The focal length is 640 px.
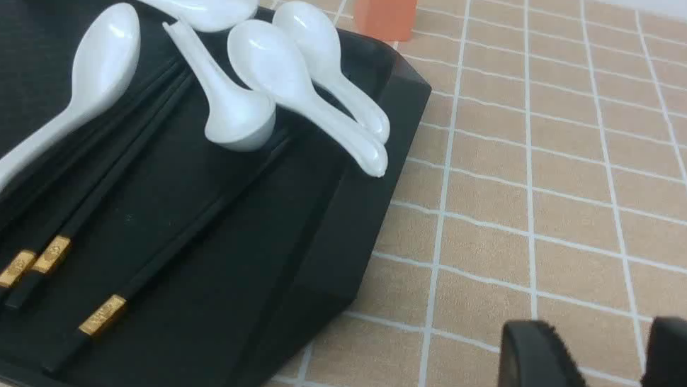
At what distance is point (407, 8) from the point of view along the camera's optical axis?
46.4 cm

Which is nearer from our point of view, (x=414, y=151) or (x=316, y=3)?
(x=414, y=151)

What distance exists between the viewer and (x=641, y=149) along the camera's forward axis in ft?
1.355

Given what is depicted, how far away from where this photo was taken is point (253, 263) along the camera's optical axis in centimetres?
29.7

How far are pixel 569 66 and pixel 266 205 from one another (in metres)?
0.278

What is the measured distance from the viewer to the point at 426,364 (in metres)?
0.268

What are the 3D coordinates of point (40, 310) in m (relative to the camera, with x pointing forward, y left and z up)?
(0.264, 0.125, -0.048)

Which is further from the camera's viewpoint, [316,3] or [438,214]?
[316,3]

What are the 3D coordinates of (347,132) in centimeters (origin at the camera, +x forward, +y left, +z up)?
(31.4, -0.2, 3.0)

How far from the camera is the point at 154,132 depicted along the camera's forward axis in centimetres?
35.4

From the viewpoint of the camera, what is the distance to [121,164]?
13.06 inches

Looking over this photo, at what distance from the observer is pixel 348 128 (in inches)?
12.41

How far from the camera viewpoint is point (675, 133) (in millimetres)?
432

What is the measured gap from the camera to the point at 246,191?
1.096ft

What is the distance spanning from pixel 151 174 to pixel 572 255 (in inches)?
8.71

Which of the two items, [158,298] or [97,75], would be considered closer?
[158,298]

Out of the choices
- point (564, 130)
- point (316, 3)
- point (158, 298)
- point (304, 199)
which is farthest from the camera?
point (316, 3)

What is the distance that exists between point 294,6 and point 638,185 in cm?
24.2

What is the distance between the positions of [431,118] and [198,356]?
221mm

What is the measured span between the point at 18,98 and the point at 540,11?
0.406 m

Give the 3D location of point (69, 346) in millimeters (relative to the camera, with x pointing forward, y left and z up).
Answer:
(250, 107, -60)

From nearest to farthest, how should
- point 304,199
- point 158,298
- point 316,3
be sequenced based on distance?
point 158,298 → point 304,199 → point 316,3
